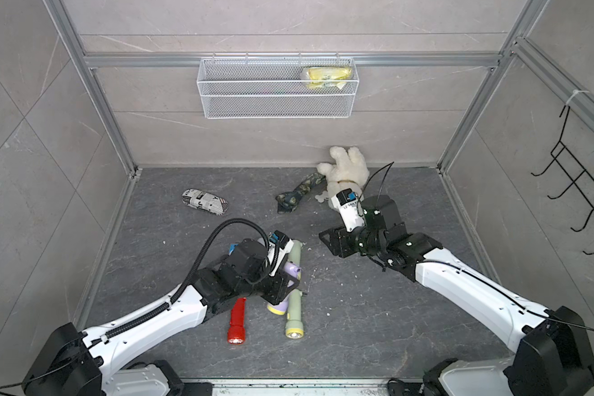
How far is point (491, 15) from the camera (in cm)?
86.0
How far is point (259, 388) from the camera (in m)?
0.78
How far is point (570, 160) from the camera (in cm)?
75.4
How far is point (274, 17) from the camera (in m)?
0.86
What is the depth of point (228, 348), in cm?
83.1
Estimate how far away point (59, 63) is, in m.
0.86
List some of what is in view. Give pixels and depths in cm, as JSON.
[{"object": "white wire mesh basket", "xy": [300, 88], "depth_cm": 91.3}, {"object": "yellow packet in basket", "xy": [321, 76], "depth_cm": 86.3}]
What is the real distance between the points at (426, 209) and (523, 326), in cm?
71.5
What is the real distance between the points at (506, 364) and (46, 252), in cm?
97.8
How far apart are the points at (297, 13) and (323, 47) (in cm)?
12.0
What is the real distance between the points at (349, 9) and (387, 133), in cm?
45.9
